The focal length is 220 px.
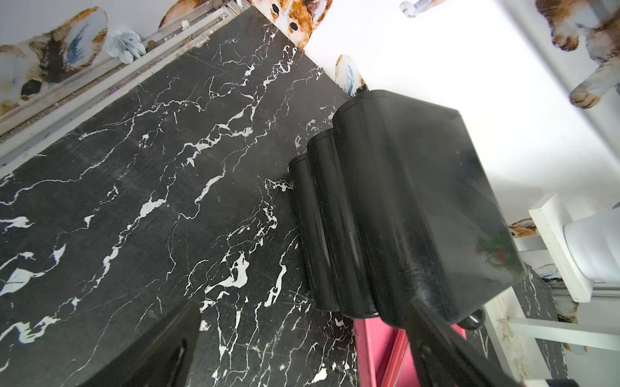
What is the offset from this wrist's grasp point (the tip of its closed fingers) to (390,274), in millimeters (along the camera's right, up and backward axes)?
(71, -14, -81)

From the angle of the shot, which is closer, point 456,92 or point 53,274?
point 53,274

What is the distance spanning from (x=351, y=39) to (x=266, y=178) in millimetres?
326

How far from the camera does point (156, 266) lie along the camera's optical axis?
9.11 inches

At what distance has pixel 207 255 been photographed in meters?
0.257

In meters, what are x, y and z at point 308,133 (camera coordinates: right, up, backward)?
(0.008, 0.095, -0.394)

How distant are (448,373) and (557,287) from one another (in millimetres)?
948

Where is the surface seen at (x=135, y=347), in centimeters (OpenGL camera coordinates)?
(-5.2, -4.6, -6.7)

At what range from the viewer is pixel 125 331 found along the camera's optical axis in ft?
0.673

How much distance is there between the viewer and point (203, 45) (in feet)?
1.148

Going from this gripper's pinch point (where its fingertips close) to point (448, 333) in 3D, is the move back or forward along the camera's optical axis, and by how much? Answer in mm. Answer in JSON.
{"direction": "back", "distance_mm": 20}

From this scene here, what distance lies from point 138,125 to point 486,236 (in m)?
0.401

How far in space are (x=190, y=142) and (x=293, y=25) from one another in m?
0.342

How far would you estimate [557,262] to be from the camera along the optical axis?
1.195ft

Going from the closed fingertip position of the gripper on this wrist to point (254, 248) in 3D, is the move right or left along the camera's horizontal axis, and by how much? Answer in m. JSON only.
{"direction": "left", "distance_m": 0.065}

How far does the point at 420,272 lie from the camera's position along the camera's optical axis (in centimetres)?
16.5

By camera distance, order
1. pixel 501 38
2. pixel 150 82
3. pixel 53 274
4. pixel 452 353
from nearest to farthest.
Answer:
pixel 452 353 < pixel 53 274 < pixel 150 82 < pixel 501 38

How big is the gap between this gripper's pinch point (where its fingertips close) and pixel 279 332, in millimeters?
209

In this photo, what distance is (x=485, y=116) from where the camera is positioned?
0.434 m

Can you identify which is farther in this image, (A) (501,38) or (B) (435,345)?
(A) (501,38)

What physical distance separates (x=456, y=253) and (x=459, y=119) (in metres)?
0.162

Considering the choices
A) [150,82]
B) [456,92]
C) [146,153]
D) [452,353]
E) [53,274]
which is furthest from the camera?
[456,92]

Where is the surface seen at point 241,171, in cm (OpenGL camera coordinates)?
(-9.0, 2.4, -31.1)

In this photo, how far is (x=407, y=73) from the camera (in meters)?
0.436

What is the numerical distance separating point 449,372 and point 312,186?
0.216 meters

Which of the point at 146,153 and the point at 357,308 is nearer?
the point at 357,308

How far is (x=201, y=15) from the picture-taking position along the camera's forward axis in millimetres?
422
